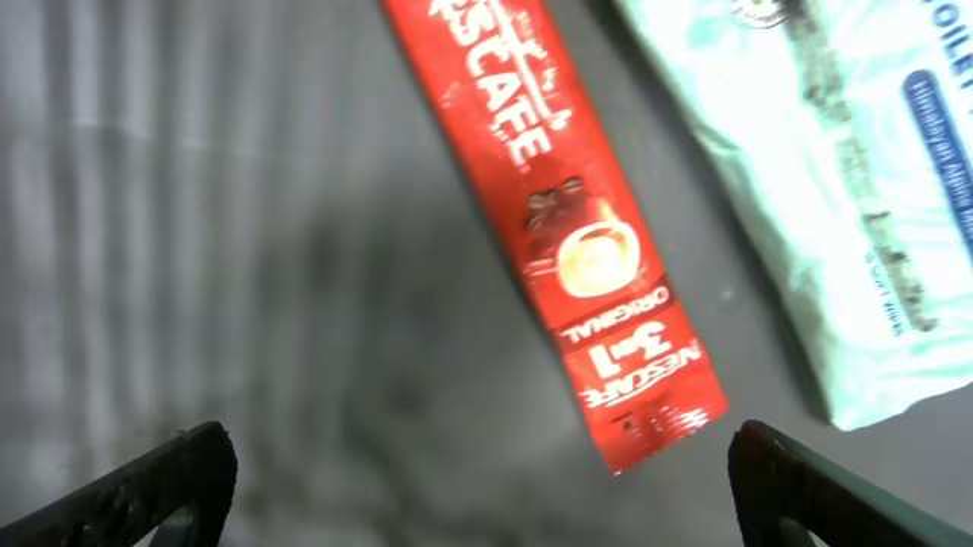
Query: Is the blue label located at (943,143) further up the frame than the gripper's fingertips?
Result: yes
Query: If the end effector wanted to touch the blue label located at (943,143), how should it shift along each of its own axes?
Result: 8.2 cm to the right, then 5.5 cm up, then 1.8 cm forward
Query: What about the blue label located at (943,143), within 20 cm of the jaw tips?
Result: yes
